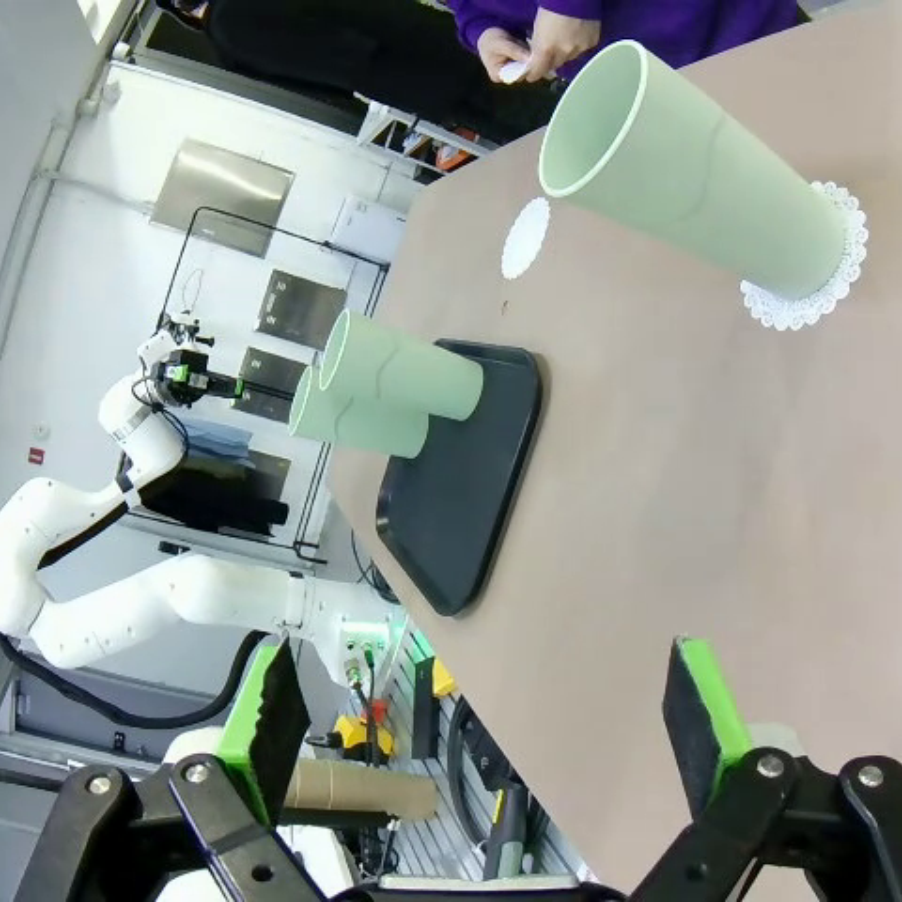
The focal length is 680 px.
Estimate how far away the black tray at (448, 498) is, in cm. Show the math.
Real span: about 26.3 cm
Edge pixels: (417, 583), (496, 346)
Apparent span = sqrt((496 - 417)^2 + (583 - 346)^2) = 250 px
Depth = focal length * real span / apparent span = 680 * 26.3 / 250 = 71.5 cm
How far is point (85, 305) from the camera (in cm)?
374.2
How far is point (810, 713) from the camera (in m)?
0.283
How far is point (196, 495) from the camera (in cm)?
407.7
